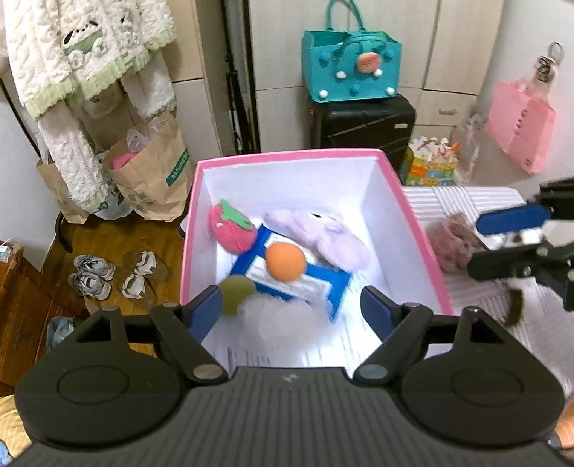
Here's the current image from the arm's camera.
How far away from the viewer does the pink box at x=402, y=243 sit?
=> 26.6 centimeters.
How far away from the viewer does the point at x=409, y=122 sit?
=> 84.7 centimeters.
How far away from the viewer does the point at x=183, y=201 sit?
=> 103.1 centimeters.
How far away from the viewer does the point at x=63, y=237 sit?
=> 106.1 centimeters.
